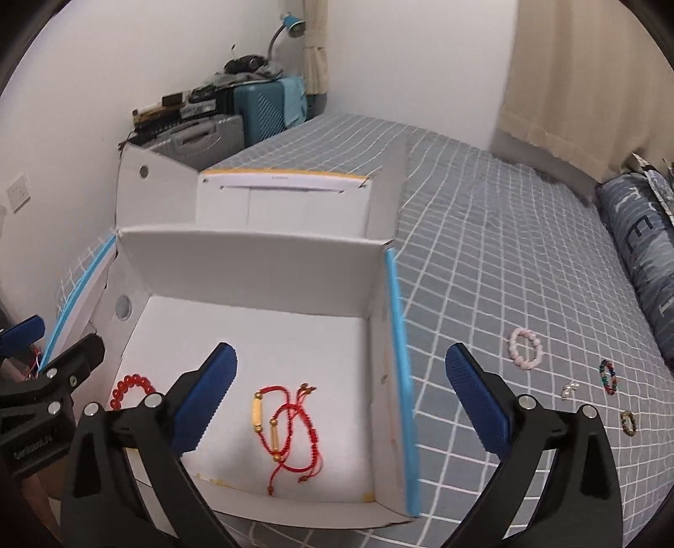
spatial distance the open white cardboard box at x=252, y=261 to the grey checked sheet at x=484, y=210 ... 636 millimeters
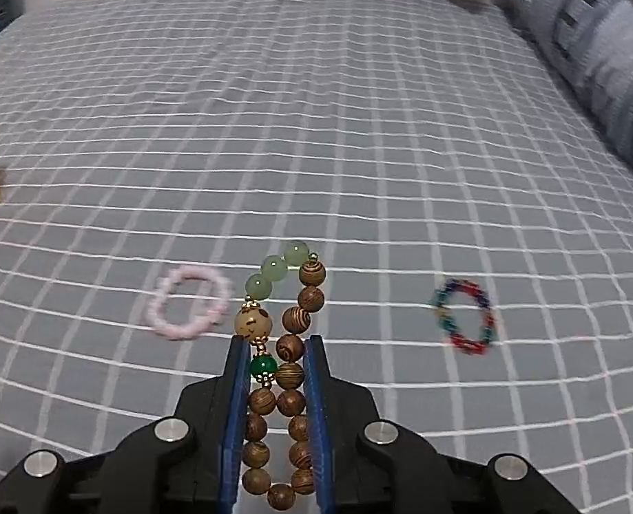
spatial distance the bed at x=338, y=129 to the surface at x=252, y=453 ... 508 millimeters
